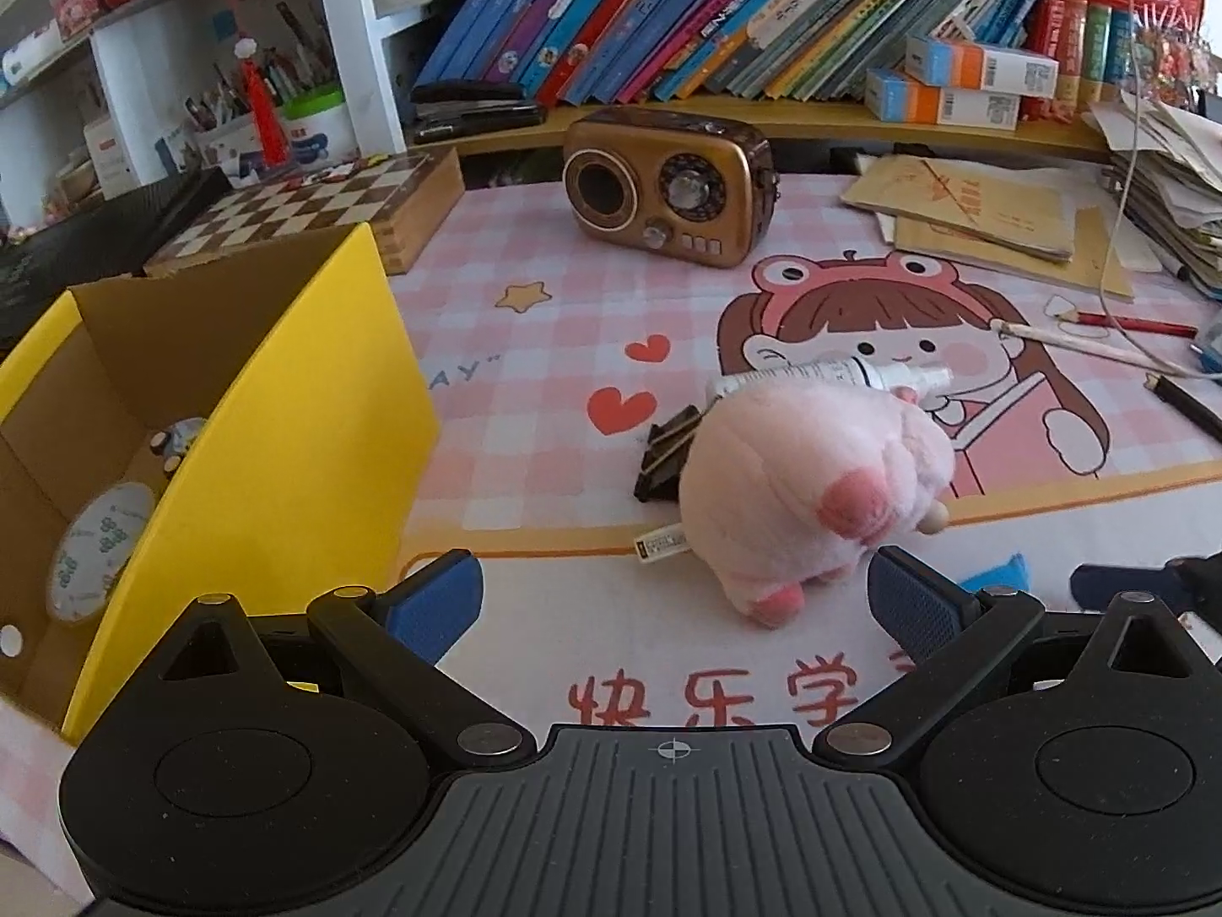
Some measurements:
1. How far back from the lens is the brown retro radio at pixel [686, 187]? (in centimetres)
From where the picture was taken, the brown retro radio at pixel [686, 187] is about 35.7 cm away.
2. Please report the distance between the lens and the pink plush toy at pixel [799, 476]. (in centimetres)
The pink plush toy at pixel [799, 476] appears at a camera distance of 17.8 cm.
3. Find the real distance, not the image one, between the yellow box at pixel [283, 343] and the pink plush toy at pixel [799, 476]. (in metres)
The yellow box at pixel [283, 343] and the pink plush toy at pixel [799, 476] are 0.166 m apart.
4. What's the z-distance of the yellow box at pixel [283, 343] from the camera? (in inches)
From the viewpoint of this photo, the yellow box at pixel [283, 343] is 6.8 in away.
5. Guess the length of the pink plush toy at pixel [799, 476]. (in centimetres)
Measured end to end, the pink plush toy at pixel [799, 476] is approximately 9.8 cm.
